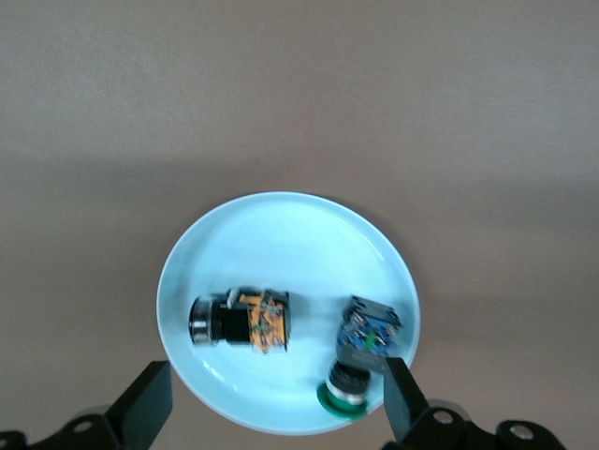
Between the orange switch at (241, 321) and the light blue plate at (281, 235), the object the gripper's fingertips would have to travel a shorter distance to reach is the orange switch.
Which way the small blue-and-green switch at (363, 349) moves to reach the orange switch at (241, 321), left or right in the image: left.
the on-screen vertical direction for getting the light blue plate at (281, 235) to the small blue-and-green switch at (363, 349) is down
